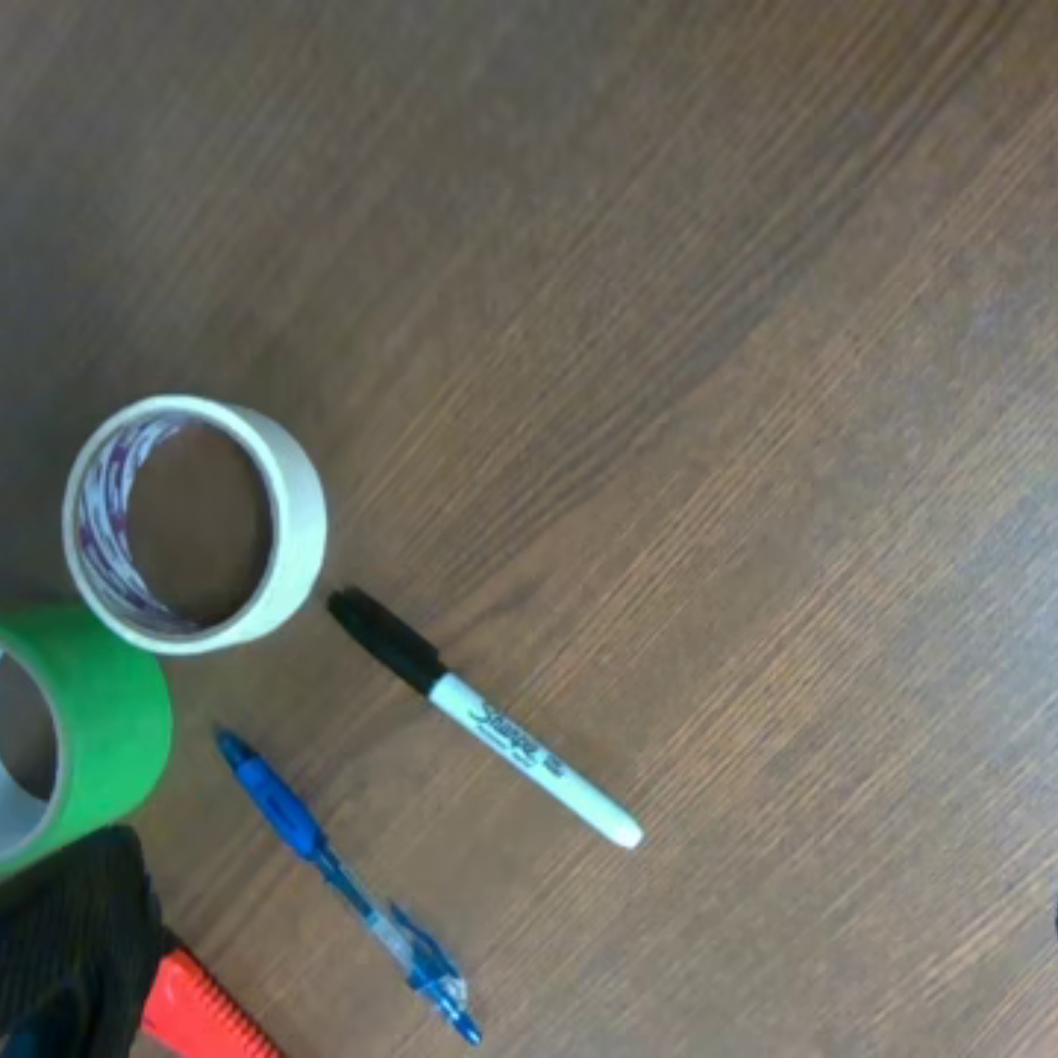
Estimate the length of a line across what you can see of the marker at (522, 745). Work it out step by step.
Real size ≈ 13.7 cm
Edge pixels: (332, 595), (639, 837)
Apparent size = √((639 − 332)² + (837 − 595)²) = 391 px
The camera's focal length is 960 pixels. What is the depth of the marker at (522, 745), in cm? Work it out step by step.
Distance = focal length × real size / apparent size = 960 × 13.7 / 391 = 33.6 cm
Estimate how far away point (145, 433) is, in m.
0.345
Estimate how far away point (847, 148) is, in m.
0.308
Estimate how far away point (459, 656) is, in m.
0.336
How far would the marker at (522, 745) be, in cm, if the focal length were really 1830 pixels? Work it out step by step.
Distance = focal length × real size / apparent size = 1830 × 13.7 / 391 = 64.1 cm
